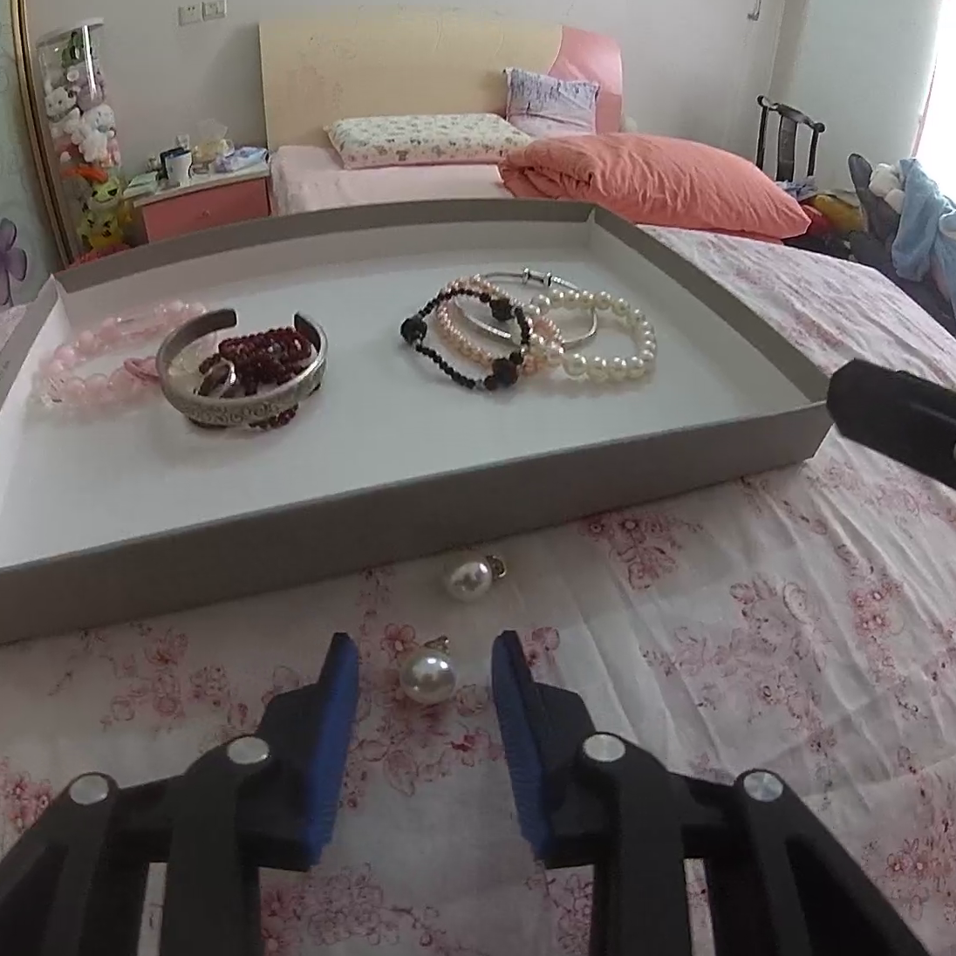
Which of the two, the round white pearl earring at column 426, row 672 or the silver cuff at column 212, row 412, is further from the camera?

the silver cuff

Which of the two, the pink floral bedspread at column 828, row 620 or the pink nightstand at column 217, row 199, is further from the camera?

the pink nightstand

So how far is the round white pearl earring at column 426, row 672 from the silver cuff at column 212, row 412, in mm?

113 mm

